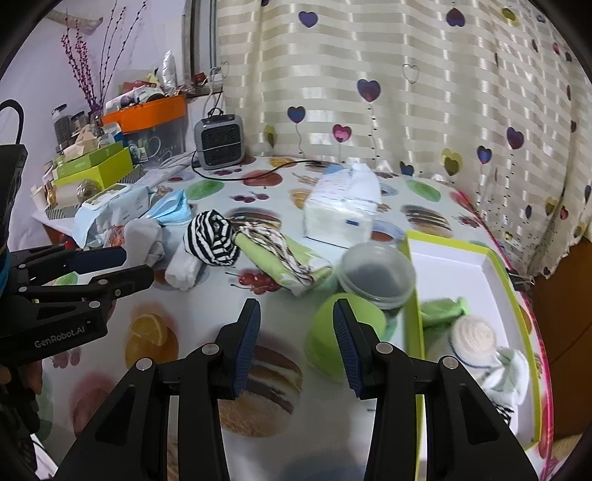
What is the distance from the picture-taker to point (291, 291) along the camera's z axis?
21.8 centimetres

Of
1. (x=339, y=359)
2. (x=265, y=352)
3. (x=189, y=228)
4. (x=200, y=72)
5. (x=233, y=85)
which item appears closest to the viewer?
(x=339, y=359)

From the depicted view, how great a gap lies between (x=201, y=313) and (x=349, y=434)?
7.00 inches

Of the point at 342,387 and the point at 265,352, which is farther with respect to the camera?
the point at 265,352

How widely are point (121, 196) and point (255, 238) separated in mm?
271

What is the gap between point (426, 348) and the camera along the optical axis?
0.15 metres

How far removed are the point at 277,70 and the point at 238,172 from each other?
0.29 m

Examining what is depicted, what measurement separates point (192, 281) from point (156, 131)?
580mm

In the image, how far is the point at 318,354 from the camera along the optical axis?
14.2cm

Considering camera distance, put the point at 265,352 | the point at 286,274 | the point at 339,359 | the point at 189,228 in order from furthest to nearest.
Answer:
1. the point at 189,228
2. the point at 286,274
3. the point at 265,352
4. the point at 339,359

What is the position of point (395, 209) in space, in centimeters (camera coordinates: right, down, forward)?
(18.3, -7.0, 38.0)

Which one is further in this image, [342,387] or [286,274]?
[286,274]

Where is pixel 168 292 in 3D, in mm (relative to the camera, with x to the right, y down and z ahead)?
(-144, 50, 229)

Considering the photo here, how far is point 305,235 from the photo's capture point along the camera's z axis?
31.0 centimetres

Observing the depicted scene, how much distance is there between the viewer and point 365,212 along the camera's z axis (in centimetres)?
25.2

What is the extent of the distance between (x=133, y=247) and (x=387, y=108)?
0.61m

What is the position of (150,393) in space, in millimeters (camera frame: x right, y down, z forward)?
(-46, 46, 50)

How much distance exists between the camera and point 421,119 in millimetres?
432

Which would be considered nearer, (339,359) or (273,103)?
(339,359)

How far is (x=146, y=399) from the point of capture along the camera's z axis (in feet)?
0.15

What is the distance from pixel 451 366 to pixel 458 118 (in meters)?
0.61

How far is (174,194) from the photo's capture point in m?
0.30

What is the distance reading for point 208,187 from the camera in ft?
1.44
